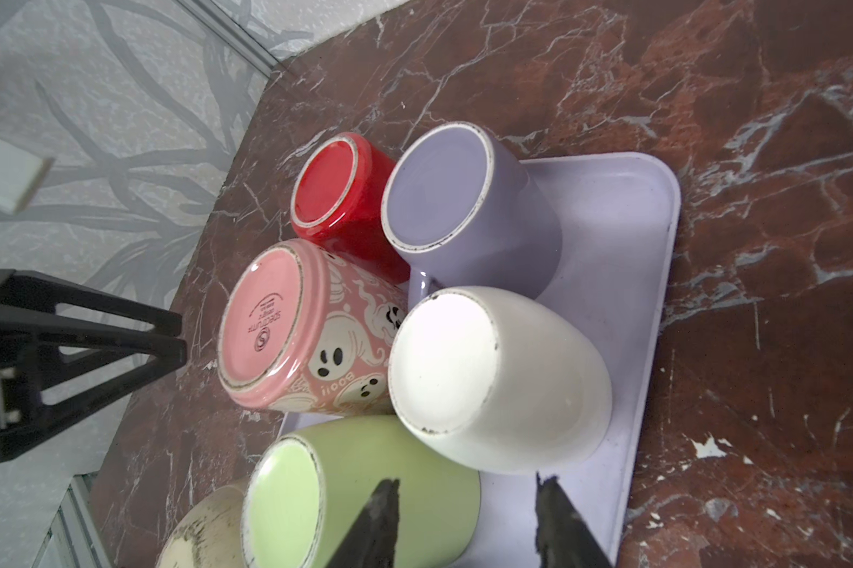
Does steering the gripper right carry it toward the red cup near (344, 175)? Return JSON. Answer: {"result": false}
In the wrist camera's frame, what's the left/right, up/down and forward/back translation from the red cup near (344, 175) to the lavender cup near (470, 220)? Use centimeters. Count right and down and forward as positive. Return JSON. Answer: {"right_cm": 8.4, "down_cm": 4.2, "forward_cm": -7.6}
